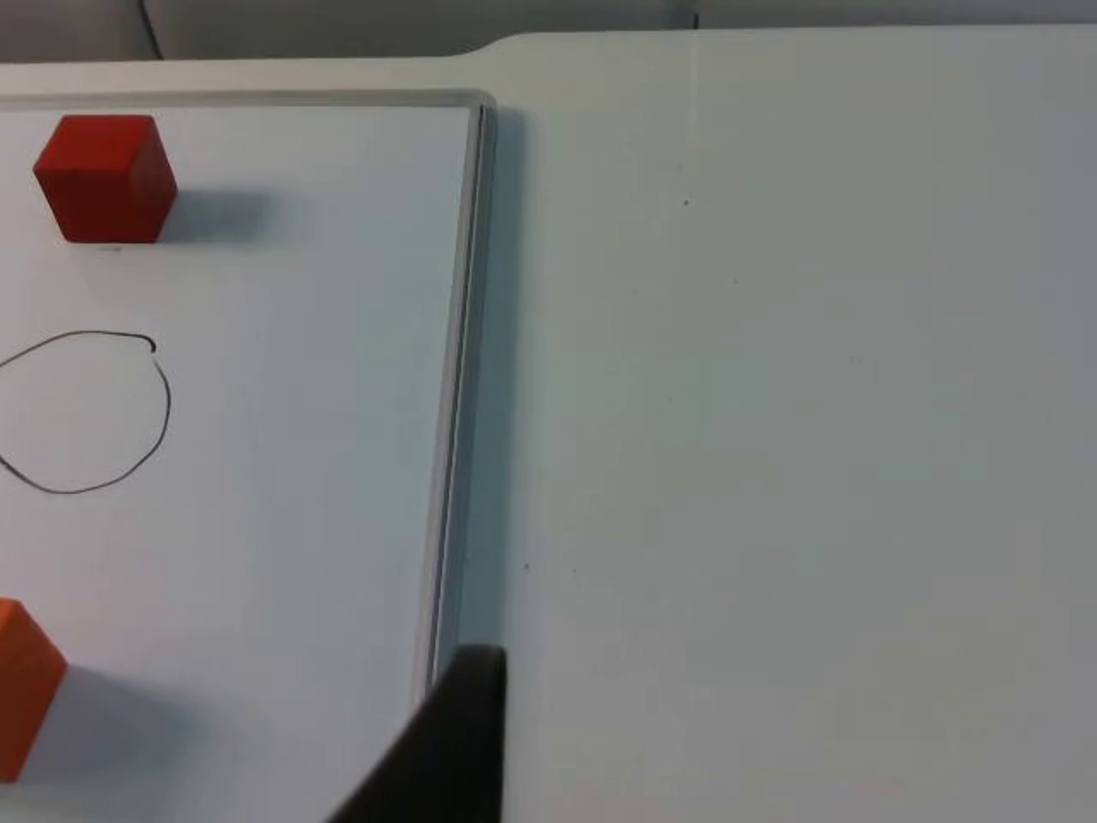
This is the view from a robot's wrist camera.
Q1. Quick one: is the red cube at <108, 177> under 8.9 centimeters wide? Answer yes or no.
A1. yes

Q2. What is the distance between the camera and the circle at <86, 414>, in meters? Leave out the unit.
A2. 0.498

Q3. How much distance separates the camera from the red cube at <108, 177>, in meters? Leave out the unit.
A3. 0.542

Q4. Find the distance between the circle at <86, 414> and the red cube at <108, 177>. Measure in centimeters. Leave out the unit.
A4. 13.1

